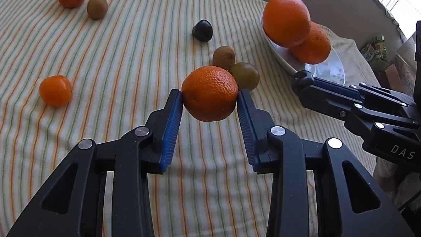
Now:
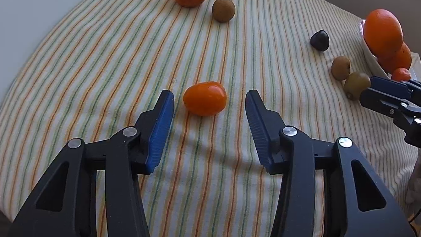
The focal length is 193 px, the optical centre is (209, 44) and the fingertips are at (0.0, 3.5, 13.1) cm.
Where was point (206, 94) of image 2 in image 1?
[51, 86]
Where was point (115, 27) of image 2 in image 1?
[9, 31]
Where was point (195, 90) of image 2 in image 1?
[44, 83]
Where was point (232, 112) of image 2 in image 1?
[82, 104]
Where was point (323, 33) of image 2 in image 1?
[204, 23]
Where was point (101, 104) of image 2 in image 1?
out of view
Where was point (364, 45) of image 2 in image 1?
[264, 33]
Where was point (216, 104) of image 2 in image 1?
[58, 95]
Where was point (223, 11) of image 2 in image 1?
[94, 9]
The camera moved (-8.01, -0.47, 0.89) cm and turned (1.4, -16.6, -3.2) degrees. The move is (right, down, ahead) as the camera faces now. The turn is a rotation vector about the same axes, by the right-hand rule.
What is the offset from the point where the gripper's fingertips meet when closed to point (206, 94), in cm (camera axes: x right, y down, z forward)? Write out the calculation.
In image 1: (51, 86)
Lens distortion: too large to triangulate
Estimated depth ≈ 12.0 cm
Right of the camera = (x - centre x) · depth / focal length = (206 - 209) · 12.0 / 193 = -0.2 cm
Down from the camera = (y - centre y) · depth / focal length = (94 - 44) · 12.0 / 193 = 3.1 cm
Offset = (right, down, depth) - fingertips = (-0.2, 3.1, 12.0) - (0.0, 3.5, 13.1) = (-0.2, -0.4, -1.1) cm
If I closed now, would that point be between the fingertips? yes
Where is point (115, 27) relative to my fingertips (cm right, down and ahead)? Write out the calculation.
In image 1: (9, 31)
Lens distortion: too large to triangulate
Estimated depth ≈ 16.4 cm
Right of the camera ≈ -8.8 cm
Down from the camera ≈ -1.6 cm
Offset = (right, down, depth) - fingertips = (-8.8, -1.6, 16.4) - (0.0, 3.5, 13.1) = (-8.8, -5.1, 3.3) cm
If I closed now, would that point be between the fingertips? no
